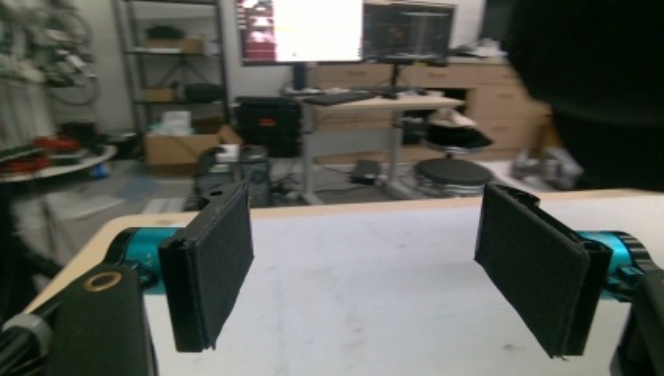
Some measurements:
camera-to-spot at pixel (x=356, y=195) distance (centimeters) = 226
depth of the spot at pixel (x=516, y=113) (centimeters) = 302
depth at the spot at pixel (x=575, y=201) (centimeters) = 53
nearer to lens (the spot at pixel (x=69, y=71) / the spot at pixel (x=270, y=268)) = spot at pixel (x=270, y=268)
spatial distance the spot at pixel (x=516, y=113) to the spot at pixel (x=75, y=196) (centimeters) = 344
